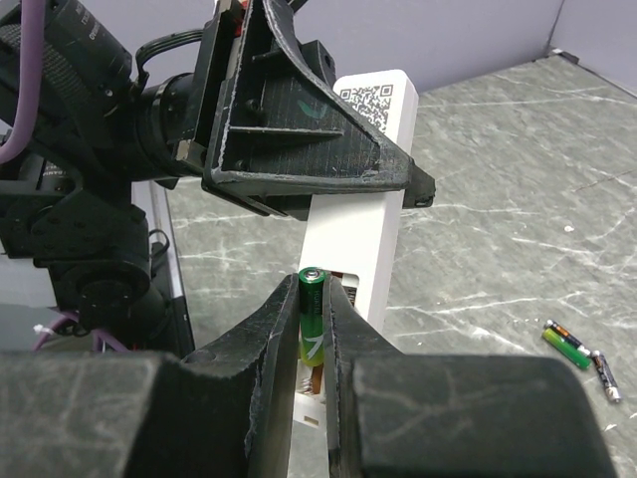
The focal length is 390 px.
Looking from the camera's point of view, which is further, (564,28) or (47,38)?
(564,28)

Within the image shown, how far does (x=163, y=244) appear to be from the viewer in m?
0.47

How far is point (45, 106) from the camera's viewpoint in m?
0.20

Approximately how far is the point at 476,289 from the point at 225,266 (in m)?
0.28

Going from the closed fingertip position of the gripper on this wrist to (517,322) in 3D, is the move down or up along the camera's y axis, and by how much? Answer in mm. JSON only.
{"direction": "down", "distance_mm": 66}

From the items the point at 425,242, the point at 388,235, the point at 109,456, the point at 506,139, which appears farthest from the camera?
the point at 506,139

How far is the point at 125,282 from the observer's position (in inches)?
11.82

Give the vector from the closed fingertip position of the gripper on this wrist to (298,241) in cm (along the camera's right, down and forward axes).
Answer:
(-2.8, -1.3, 31.5)

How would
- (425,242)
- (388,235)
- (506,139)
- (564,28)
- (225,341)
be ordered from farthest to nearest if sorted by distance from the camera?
(564,28) → (506,139) → (425,242) → (388,235) → (225,341)

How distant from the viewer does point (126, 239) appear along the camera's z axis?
0.954ft

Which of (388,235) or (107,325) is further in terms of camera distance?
(107,325)

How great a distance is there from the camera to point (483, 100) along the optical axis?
625 millimetres

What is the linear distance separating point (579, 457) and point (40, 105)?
247 mm

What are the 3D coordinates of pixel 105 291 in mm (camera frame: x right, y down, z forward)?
(-168, 41, 295)

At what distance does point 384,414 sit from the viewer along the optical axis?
32 millimetres

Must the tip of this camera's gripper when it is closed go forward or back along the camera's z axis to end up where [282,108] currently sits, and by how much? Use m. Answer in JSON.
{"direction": "forward", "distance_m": 0.030}

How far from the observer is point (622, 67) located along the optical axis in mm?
634

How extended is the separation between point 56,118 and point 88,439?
226mm

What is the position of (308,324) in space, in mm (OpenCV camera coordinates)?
(-7, 33, 147)

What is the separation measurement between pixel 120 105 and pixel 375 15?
470mm

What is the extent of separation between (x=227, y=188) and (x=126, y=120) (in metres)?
0.09

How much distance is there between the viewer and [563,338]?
1.179ft

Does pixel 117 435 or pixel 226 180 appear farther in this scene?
pixel 226 180

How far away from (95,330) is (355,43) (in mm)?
507

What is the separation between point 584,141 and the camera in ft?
1.79

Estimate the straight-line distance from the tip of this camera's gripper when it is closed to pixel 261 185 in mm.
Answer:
49

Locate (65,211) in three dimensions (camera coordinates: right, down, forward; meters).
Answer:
(-0.158, -0.015, 0.235)
